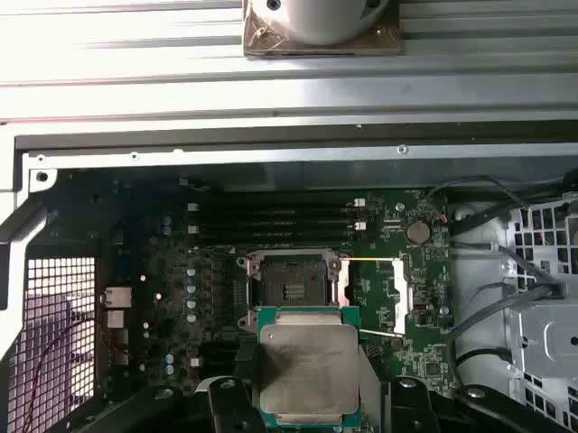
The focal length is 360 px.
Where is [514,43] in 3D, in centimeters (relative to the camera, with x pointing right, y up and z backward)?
(22.6, 17.6, -35.2)

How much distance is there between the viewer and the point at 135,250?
33.0 centimetres

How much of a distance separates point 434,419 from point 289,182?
0.735 feet

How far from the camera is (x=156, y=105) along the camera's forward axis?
1.198 feet

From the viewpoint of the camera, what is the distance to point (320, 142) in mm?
184

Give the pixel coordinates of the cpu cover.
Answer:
(395, 296)

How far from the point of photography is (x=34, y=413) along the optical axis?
0.744 ft

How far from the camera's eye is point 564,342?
0.779 feet

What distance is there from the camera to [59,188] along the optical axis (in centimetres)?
20.7

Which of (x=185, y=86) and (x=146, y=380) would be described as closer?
(x=146, y=380)

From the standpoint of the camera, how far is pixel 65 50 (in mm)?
368

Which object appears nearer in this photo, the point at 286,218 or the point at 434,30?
the point at 286,218

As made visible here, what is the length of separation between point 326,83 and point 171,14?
0.589ft

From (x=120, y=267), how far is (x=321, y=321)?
0.230 metres

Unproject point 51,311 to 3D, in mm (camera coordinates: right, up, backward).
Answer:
(-160, -62, -240)

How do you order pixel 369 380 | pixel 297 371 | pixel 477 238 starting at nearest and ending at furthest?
pixel 369 380
pixel 297 371
pixel 477 238

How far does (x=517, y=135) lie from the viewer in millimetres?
181

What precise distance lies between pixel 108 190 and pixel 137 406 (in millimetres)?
200
